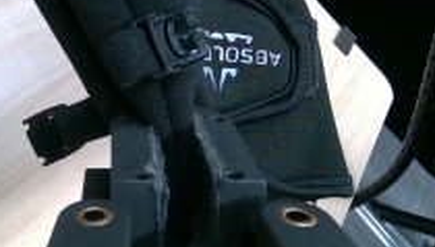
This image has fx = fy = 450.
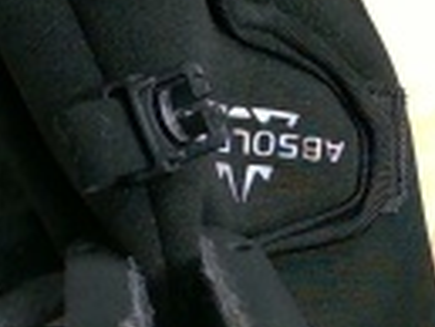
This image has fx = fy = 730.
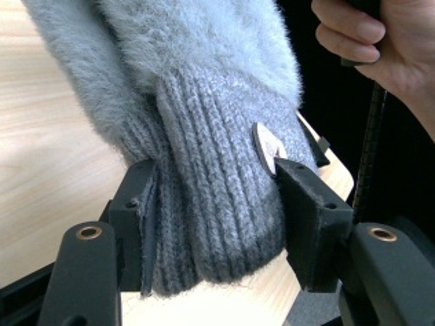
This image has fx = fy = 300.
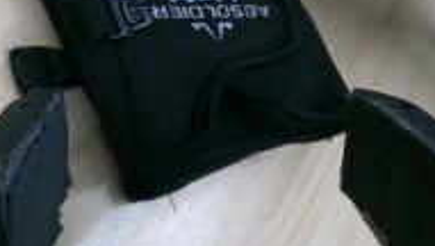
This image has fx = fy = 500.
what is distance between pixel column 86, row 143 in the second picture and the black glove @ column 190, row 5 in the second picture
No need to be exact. 3 cm
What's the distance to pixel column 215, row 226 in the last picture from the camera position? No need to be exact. 16 cm
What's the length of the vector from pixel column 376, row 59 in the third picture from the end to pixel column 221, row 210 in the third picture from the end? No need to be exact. 5 cm
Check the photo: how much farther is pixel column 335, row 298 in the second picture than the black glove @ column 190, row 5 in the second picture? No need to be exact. 2 cm
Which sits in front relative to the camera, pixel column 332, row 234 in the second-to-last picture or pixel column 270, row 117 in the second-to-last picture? pixel column 332, row 234 in the second-to-last picture
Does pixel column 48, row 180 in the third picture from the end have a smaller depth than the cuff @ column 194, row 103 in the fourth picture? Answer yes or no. yes
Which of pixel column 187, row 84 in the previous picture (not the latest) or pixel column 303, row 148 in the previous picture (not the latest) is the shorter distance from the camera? pixel column 187, row 84 in the previous picture (not the latest)
